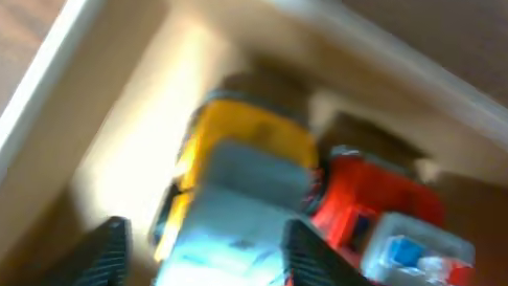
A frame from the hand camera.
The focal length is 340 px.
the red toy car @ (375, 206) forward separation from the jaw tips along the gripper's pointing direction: 0.043 meters
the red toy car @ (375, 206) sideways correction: 0.072 meters to the right
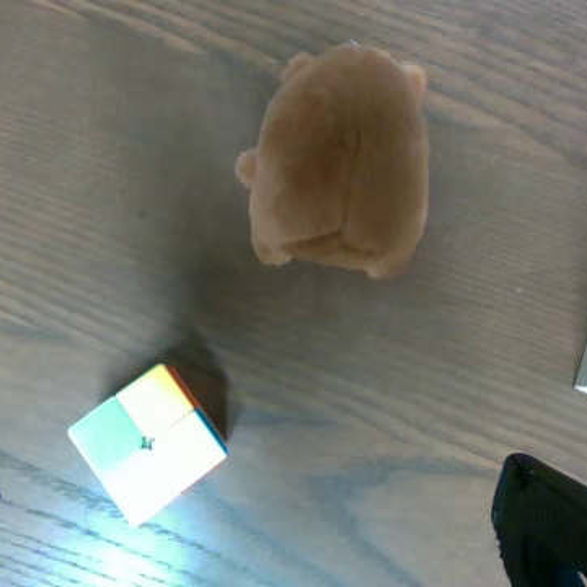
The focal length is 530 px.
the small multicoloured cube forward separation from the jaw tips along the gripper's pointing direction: 0.102 meters
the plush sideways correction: 0.045 meters to the right
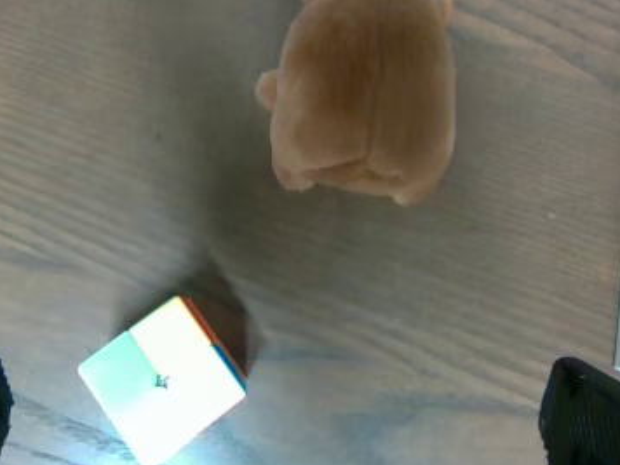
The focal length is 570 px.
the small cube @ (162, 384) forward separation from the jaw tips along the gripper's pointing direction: 0.096 meters
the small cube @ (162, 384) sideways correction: 0.041 meters to the left
